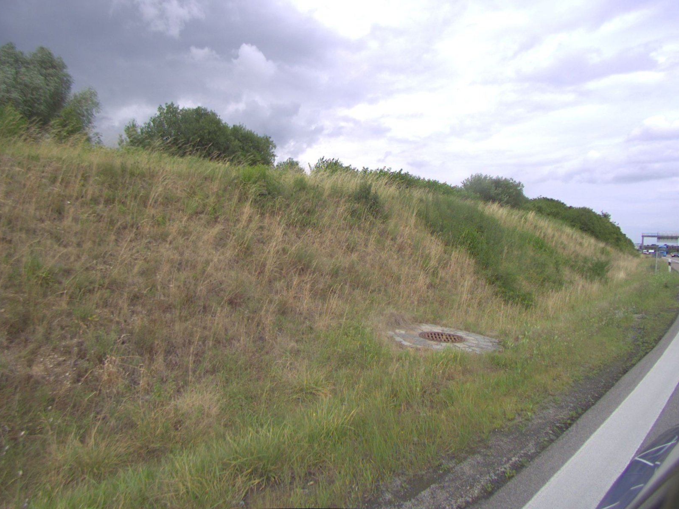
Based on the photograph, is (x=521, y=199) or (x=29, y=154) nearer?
(x=29, y=154)

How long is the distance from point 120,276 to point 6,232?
1.64 m

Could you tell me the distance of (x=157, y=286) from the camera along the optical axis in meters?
6.21

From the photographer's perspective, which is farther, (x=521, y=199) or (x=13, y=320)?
(x=521, y=199)

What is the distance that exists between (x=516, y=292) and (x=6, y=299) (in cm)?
1265

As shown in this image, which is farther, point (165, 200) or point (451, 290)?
point (451, 290)

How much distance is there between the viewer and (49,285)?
5341mm

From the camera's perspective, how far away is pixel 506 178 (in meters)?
57.3

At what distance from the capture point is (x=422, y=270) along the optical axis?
11.6 metres

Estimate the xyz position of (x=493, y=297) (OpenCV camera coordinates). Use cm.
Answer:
(452, 123, 1275)

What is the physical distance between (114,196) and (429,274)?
8.22 meters

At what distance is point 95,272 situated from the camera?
5839 millimetres

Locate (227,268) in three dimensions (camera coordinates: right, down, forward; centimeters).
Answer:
(-203, 24, 748)

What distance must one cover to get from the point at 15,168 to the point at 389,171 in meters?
26.1

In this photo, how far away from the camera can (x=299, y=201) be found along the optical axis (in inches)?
448

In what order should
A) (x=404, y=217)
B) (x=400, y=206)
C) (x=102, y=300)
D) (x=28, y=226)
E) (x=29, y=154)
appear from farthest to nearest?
1. (x=400, y=206)
2. (x=404, y=217)
3. (x=29, y=154)
4. (x=28, y=226)
5. (x=102, y=300)

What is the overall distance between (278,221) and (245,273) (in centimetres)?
266

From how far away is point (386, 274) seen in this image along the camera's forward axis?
988 centimetres

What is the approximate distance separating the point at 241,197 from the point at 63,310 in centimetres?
556

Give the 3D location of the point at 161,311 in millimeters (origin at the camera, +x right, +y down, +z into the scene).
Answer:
(-2510, 775, 5797)

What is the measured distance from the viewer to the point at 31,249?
17.8ft

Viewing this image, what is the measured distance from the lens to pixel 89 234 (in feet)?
20.9

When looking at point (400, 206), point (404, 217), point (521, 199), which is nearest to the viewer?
point (404, 217)
